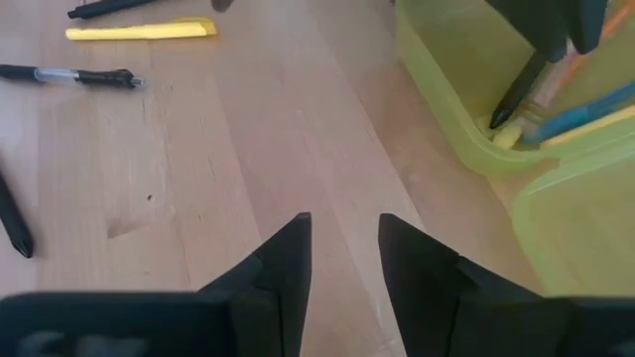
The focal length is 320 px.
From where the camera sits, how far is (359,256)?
180mm

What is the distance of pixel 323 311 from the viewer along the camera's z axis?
0.170 m

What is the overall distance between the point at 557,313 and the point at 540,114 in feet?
0.659

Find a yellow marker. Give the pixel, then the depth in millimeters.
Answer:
(139, 31), 266 millimeters

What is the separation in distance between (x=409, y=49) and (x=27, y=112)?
296mm

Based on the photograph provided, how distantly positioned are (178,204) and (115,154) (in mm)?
67

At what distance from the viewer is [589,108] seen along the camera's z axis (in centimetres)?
19.8

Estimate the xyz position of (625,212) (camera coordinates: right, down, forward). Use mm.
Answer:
(168, 19, 173)

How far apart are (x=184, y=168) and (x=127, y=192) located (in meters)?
0.040

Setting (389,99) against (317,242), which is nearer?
(317,242)

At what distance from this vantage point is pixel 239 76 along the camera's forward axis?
242 millimetres

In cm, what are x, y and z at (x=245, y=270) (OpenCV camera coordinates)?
(-1.5, 1.9, 6.6)

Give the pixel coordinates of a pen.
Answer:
(68, 75)

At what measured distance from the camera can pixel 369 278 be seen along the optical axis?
0.574ft

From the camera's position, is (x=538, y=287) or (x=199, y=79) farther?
(x=199, y=79)

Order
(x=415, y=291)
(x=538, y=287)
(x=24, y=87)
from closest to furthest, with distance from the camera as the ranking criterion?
1. (x=415, y=291)
2. (x=538, y=287)
3. (x=24, y=87)

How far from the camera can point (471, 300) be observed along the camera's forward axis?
56 millimetres

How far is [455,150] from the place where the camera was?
19.6 centimetres

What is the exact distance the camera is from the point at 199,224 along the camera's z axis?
0.198m
